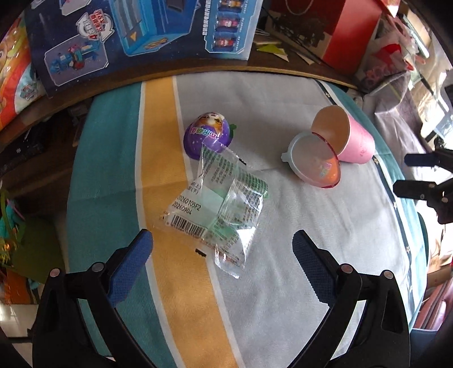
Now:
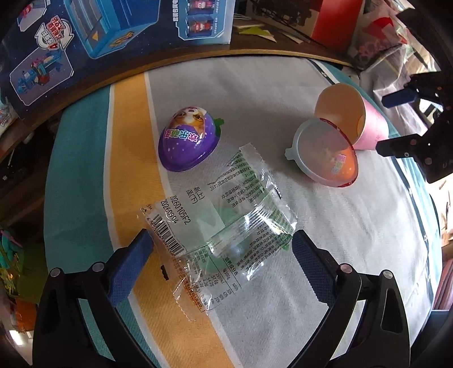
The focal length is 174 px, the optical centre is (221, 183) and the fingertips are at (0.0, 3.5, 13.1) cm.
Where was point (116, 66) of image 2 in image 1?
[148, 66]
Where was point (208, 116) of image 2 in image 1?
[225, 121]
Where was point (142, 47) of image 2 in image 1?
[172, 53]
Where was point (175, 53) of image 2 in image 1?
[201, 63]
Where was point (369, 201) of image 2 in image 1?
[351, 205]
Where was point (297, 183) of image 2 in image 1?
[288, 180]
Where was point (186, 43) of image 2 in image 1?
[211, 55]
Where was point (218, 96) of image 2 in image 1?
[233, 105]
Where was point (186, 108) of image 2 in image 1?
[209, 112]
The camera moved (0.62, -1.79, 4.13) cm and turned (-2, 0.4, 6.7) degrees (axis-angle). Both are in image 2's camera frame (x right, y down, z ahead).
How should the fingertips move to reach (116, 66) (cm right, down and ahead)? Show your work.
In image 1: (148, 66)
Lens distortion: too large to triangulate
Depth by eye ≈ 17.9 cm
Right of the camera ≈ -15.5 cm
Down from the camera ≈ -17.4 cm
Offset = (right, down, depth) − fingertips = (-15.5, -17.4, 17.9) − (0.0, 3.5, 13.1) = (-15.5, -20.9, 4.8) cm
Between the fingers? no
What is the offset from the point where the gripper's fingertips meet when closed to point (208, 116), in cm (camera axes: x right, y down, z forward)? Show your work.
In image 1: (225, 121)
Lens distortion: small
Corrected for the turn = (225, 121) rotated by (2, -0.4, -6.7) degrees = (216, 114)
Parallax in x = 216 − 208 = 8 px, too small to triangulate
Depth by eye ≈ 14.1 cm
Right of the camera ≈ -1.1 cm
Down from the camera ≈ -5.7 cm
Offset = (right, down, depth) − fingertips = (-1.1, -5.7, 14.1) − (0.0, 3.5, 13.1) = (-1.1, -9.2, 1.0) cm
Between the fingers? no
